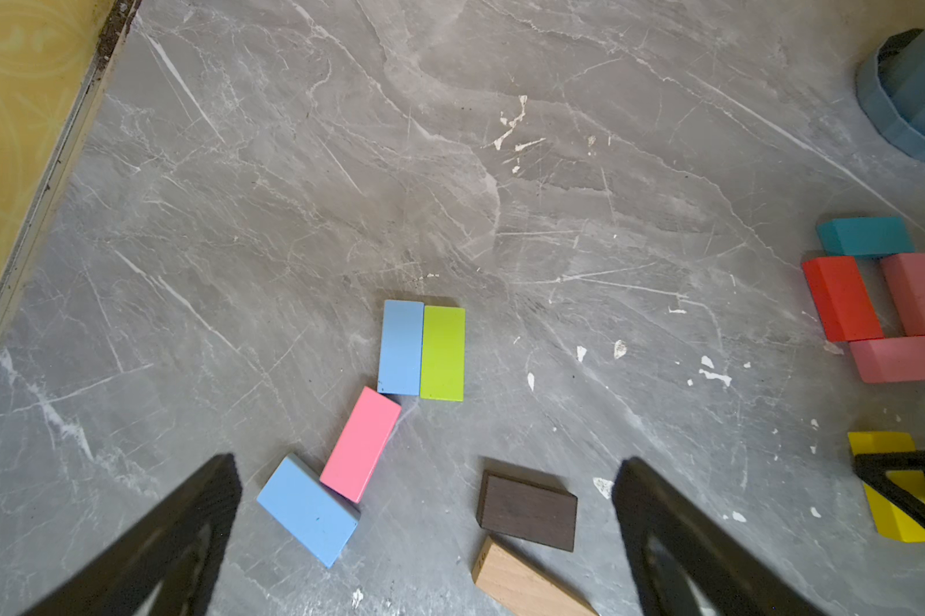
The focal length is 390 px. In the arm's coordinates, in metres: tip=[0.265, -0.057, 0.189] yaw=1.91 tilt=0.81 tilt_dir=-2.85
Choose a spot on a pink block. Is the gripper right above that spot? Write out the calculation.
Pink block: pixel (367, 429)
Where the gripper would land: (405, 429)
Error right in the image ~ -0.025 m
Error up in the image ~ 0.000 m
Image right, in the arm's axes = (cos(yaw), sin(yaw)) = (cos(1.91), sin(1.91)) = (-0.333, 0.943)
Image up, in the arm's axes = (-sin(yaw), cos(yaw)) = (-0.943, -0.333)
Move = error right * image right + error up * image up = -0.025 * (-0.333, 0.943) + 0.000 * (-0.943, -0.333) = (0.008, -0.024) m
Goal = tip + move = (0.265, -0.057) + (0.008, -0.024) = (0.273, -0.081) m
Length of the move = sqrt(0.008**2 + (-0.024)**2) = 0.025 m
Lined up (within 0.02 m)? 0.025 >= 0.02, so no
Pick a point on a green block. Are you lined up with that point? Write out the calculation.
Green block: pixel (444, 321)
Where the gripper would land: (405, 429)
Error right in the image ~ 0.027 m
Error up in the image ~ 0.068 m
Image right, in the arm's axes = (cos(yaw), sin(yaw)) = (cos(1.91), sin(1.91)) = (-0.333, 0.943)
Image up, in the arm's axes = (-sin(yaw), cos(yaw)) = (-0.943, -0.333)
Move = error right * image right + error up * image up = 0.027 * (-0.333, 0.943) + 0.068 * (-0.943, -0.333) = (-0.073, 0.003) m
Goal = tip + move = (0.265, -0.057) + (-0.073, 0.003) = (0.192, -0.054) m
Length of the move = sqrt((-0.073)**2 + 0.003**2) = 0.073 m
Lined up (within 0.02 m)? 0.073 >= 0.02, so no
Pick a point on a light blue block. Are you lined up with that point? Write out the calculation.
Light blue block: pixel (310, 511)
Where the gripper would land: (405, 429)
Error right in the image ~ -0.060 m
Error up in the image ~ -0.043 m
Image right, in the arm's axes = (cos(yaw), sin(yaw)) = (cos(1.91), sin(1.91)) = (-0.333, 0.943)
Image up, in the arm's axes = (-sin(yaw), cos(yaw)) = (-0.943, -0.333)
Move = error right * image right + error up * image up = -0.060 * (-0.333, 0.943) + (-0.043) * (-0.943, -0.333) = (0.061, -0.042) m
Goal = tip + move = (0.265, -0.057) + (0.061, -0.042) = (0.326, -0.099) m
Length of the move = sqrt(0.061**2 + (-0.042)**2) = 0.074 m
Lined up (within 0.02 m)? 0.074 >= 0.02, so no
